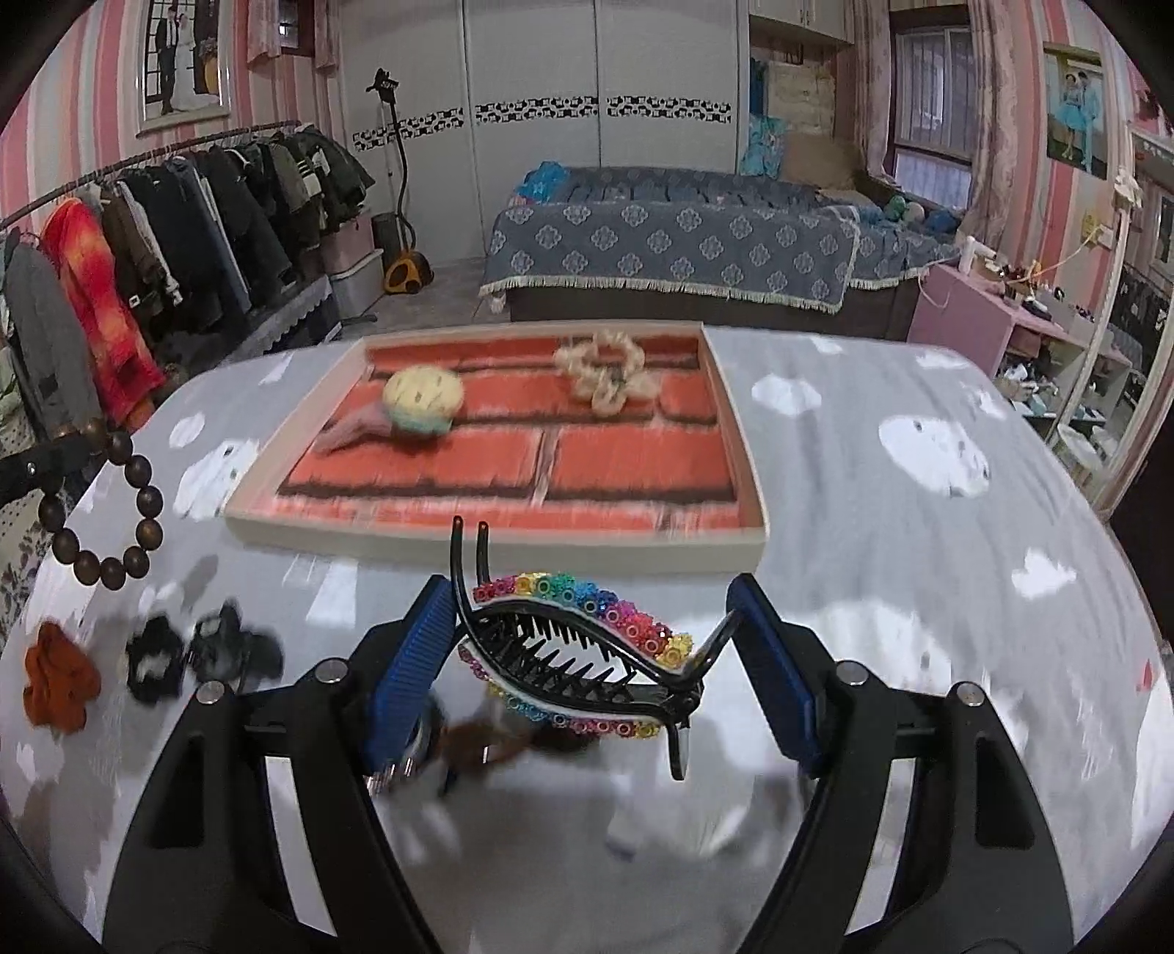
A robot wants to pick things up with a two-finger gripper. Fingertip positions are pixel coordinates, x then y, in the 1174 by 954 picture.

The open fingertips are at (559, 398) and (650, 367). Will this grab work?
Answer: Yes

